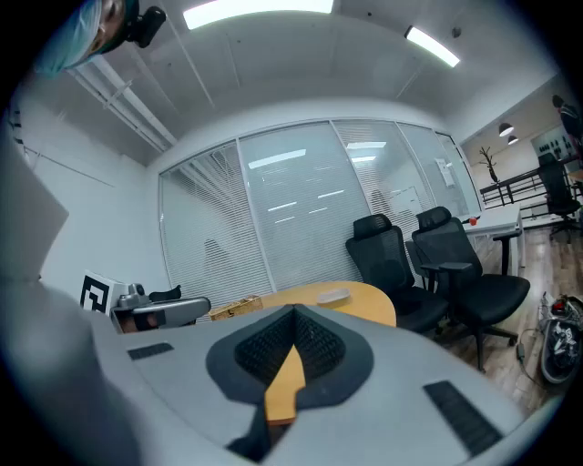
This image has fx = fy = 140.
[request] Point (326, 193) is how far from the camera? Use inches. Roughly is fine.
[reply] 51 in
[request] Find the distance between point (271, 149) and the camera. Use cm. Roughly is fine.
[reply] 133 cm
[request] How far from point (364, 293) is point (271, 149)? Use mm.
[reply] 1527 mm
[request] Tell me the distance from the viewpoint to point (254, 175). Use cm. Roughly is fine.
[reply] 130 cm
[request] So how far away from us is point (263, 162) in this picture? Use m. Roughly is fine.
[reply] 1.31 m
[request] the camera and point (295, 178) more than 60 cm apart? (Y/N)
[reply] Y
